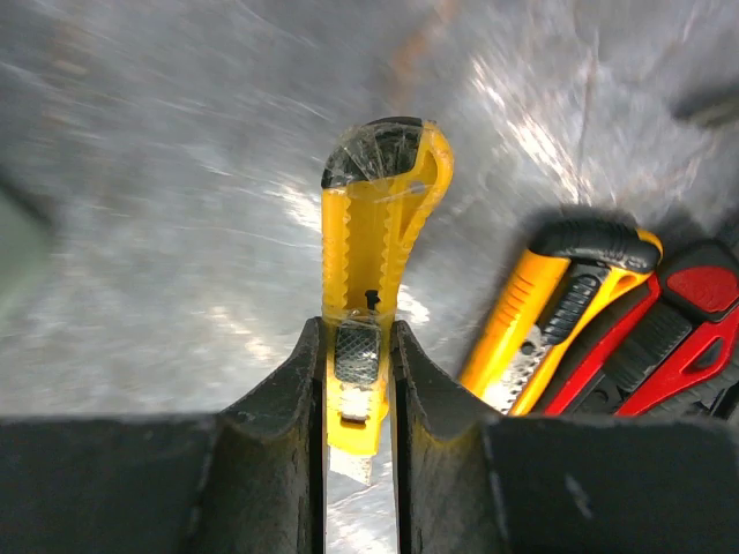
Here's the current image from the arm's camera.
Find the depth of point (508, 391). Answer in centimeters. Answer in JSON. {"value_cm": 17.6}
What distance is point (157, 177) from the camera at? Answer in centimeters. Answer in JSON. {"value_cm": 16.2}
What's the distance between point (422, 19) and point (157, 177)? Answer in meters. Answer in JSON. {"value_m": 0.104}
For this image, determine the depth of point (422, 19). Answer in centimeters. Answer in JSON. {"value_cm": 13.1}
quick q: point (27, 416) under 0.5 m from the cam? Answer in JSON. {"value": true}
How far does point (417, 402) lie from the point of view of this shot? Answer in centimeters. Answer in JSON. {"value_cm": 8.3}
